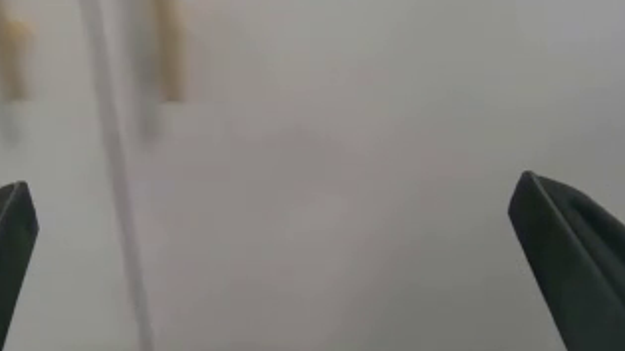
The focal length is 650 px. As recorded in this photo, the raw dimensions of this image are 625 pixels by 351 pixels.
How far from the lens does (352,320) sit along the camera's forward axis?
0.459 m

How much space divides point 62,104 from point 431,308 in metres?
0.286

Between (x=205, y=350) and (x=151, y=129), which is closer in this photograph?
(x=151, y=129)

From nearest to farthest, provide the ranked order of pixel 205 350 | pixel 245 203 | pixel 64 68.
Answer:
1. pixel 64 68
2. pixel 245 203
3. pixel 205 350

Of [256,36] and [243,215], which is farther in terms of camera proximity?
[243,215]

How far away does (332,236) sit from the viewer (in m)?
0.399

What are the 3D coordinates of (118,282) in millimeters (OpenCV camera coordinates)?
(-127, 69, 403)

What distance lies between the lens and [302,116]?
0.336 m

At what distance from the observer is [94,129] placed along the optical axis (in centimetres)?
32.4

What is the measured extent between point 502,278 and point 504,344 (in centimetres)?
8.2

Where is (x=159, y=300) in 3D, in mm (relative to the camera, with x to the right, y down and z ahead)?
(-103, 84, 420)

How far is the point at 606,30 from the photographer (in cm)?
32.8

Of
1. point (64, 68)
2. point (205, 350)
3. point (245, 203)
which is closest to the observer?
point (64, 68)

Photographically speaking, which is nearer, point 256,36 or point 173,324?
point 256,36

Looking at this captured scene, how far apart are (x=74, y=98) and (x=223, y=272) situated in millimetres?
154

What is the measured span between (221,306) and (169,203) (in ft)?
0.334

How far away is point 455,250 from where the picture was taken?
42.3cm

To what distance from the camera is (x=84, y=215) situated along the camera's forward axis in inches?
14.26

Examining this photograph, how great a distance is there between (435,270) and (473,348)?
0.349ft

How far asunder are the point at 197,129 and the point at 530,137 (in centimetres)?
18.0

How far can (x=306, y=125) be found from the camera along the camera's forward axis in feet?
1.121

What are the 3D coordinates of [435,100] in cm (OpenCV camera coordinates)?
(6.1, -3.8, 34.2)

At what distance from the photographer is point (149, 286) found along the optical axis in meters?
0.410
